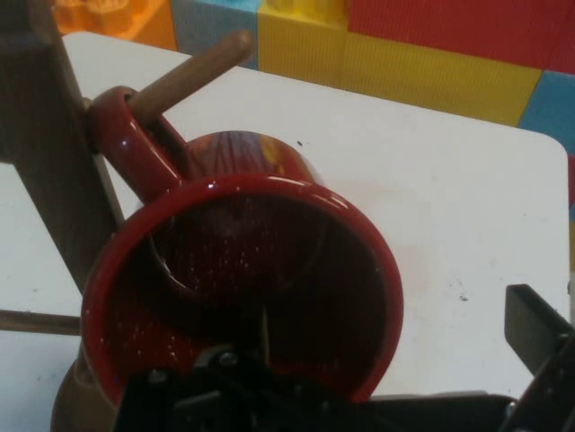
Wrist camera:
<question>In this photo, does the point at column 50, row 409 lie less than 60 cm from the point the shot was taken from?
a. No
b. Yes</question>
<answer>b</answer>
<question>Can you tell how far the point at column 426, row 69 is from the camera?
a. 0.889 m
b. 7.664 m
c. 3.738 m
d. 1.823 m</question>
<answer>a</answer>
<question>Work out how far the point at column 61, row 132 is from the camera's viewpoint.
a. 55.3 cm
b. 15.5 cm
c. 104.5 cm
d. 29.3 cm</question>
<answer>b</answer>
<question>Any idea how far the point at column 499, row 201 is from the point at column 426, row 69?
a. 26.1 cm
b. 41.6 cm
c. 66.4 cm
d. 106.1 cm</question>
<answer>b</answer>
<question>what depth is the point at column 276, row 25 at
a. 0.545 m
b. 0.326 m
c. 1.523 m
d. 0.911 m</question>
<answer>d</answer>
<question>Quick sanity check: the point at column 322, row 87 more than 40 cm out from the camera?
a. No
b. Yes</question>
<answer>b</answer>
